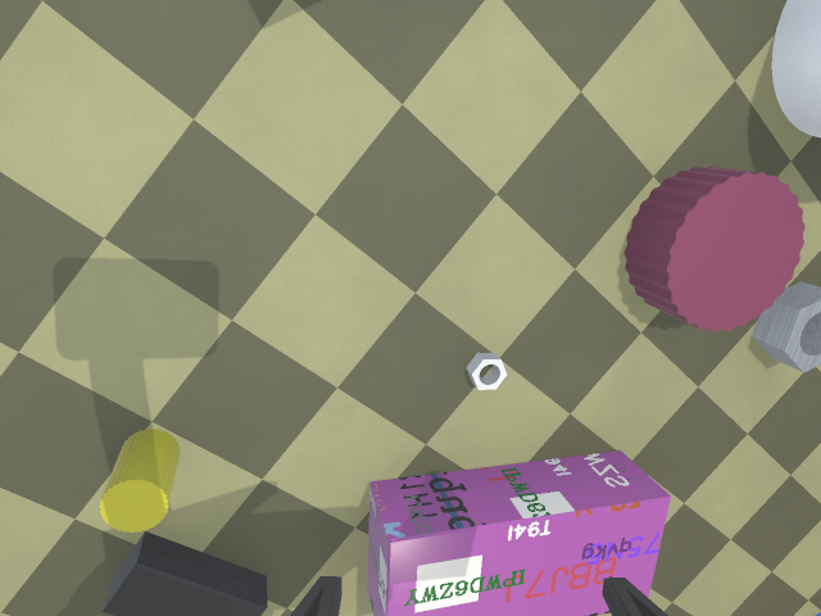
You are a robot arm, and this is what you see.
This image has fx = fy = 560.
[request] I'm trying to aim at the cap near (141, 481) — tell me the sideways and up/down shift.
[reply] That's 0.095 m to the left and 0.005 m up.
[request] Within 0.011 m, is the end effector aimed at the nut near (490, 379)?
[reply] no
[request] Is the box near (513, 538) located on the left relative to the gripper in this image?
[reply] no
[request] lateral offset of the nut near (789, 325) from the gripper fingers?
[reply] About 0.146 m to the right, I think.
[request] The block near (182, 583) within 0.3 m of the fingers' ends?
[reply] yes
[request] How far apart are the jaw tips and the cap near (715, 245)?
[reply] 0.146 m, roughly.
